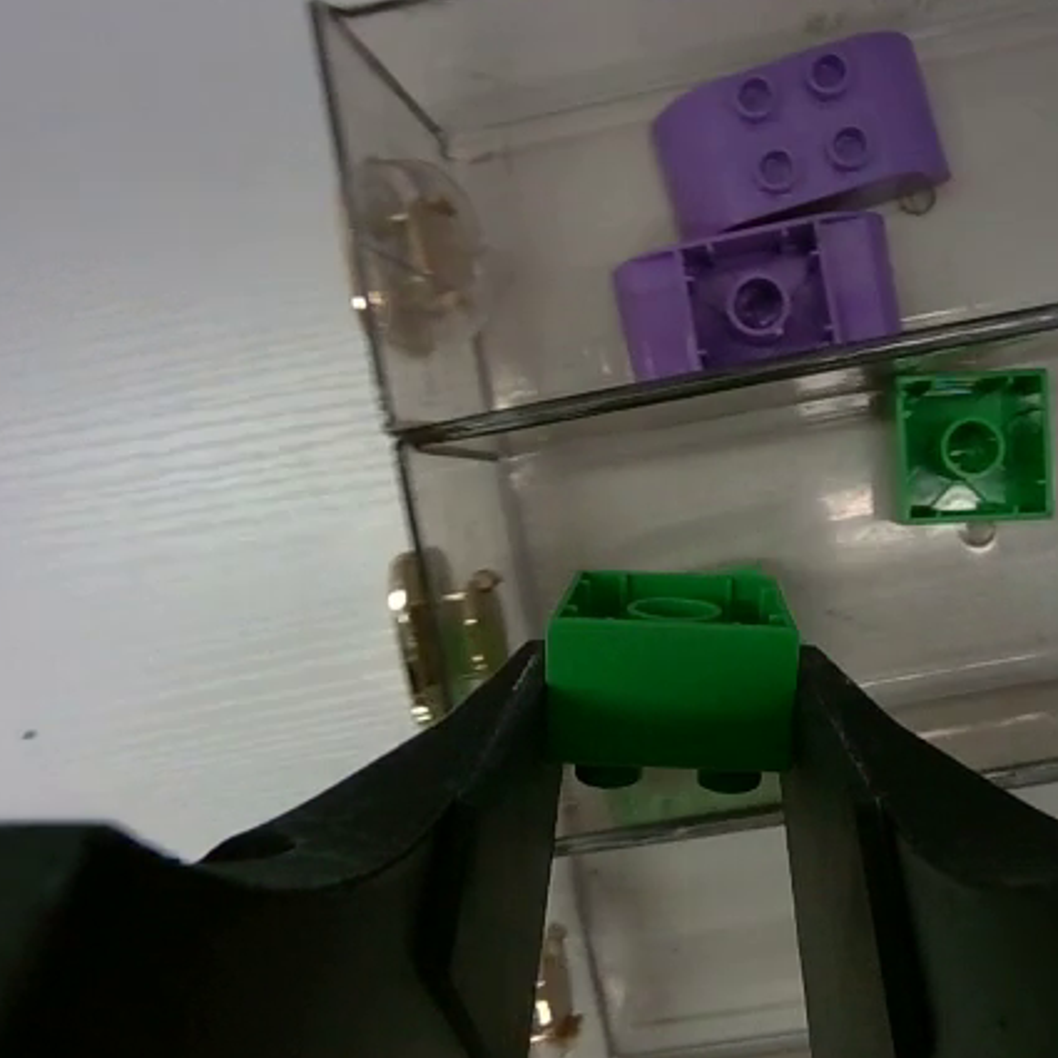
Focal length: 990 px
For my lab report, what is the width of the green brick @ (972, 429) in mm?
31

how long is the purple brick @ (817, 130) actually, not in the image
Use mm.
59

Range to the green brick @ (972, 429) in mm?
211

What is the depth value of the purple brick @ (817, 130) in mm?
207

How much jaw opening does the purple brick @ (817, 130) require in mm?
32

